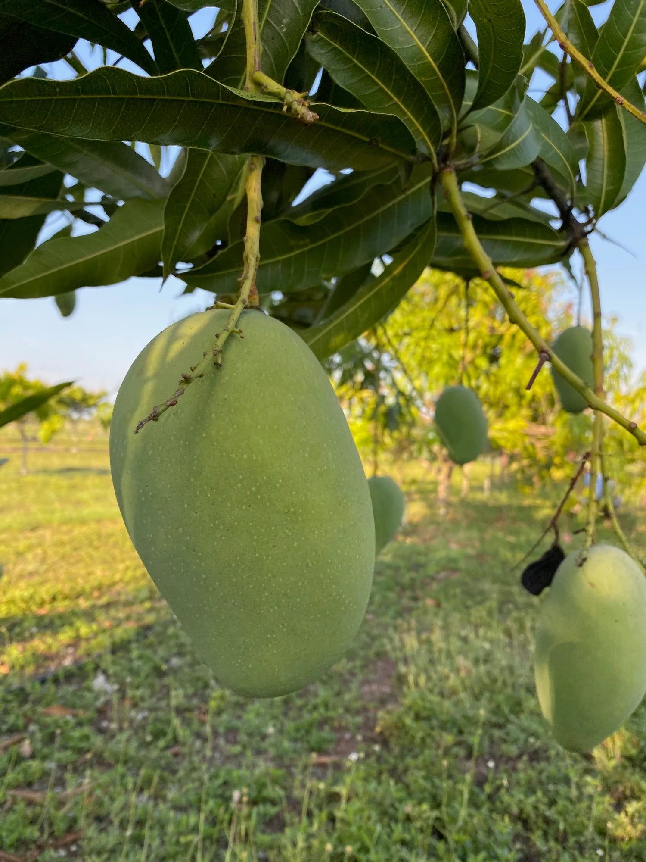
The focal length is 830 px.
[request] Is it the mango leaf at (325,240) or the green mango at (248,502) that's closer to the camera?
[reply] The green mango, by the look of it.
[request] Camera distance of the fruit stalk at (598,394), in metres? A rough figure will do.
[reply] It's about 0.40 metres away.
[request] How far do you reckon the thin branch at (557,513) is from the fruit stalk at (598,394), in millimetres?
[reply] Around 63 millimetres, point to point.
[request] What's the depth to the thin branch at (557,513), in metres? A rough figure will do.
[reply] I'd estimate 0.41 metres.
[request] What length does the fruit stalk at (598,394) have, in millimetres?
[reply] I'd put the fruit stalk at (598,394) at 162 millimetres.
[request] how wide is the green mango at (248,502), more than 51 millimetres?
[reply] yes
